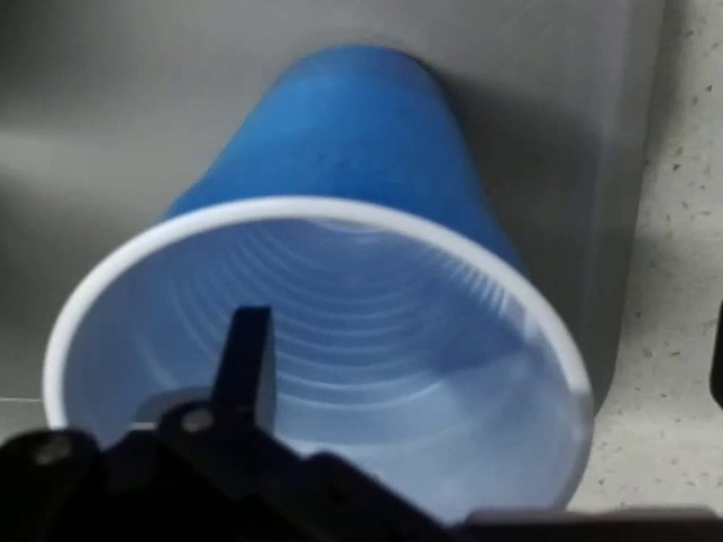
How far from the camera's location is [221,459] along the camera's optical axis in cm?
10.1

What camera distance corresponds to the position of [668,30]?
0.710ft

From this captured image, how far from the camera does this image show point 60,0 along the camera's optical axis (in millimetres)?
225

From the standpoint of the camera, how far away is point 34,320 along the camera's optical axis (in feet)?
0.96

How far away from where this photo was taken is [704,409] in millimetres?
287

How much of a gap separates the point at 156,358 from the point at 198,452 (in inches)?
2.93

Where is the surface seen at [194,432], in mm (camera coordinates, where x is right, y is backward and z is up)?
(-22, -108, -21)

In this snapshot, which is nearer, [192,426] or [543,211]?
[192,426]

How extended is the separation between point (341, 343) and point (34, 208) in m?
0.13

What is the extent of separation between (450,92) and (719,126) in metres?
0.07

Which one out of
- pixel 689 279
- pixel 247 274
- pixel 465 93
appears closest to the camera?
pixel 247 274

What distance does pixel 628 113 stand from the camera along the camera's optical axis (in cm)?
21.4

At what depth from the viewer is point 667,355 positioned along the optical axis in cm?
27.6

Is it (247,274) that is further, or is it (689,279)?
(689,279)

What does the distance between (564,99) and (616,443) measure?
0.14 meters

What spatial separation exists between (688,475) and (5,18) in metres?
0.28

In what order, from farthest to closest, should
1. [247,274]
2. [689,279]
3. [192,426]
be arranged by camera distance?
[689,279] → [247,274] → [192,426]

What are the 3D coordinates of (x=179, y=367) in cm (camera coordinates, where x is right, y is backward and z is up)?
(-4.0, -17.9, -2.1)

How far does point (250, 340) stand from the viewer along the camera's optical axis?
0.457 ft

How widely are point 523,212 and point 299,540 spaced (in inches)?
6.93

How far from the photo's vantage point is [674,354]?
0.28 meters

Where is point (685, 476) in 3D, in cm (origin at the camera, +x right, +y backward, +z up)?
(11.8, -30.6, -7.5)
